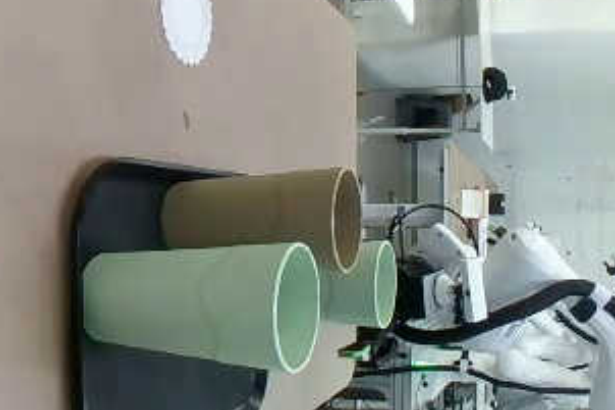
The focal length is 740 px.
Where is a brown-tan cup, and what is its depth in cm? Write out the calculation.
Position in the image: (292, 207)
Endpoints: (168, 195), (362, 223)
Apparent size = sqrt((362 - 168)^2 + (223 - 195)^2) = 196 px
Actual size ≈ 16.2 cm
Depth = focal length * actual size / apparent size = 740 * 16.2 / 196 = 61.2 cm
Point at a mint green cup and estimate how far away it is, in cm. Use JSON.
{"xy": [359, 296], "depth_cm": 63.9}
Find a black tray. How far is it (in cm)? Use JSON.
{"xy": [151, 408], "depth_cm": 60.6}
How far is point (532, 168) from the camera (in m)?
4.807
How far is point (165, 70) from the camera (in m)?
0.590
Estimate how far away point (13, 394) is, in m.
0.442
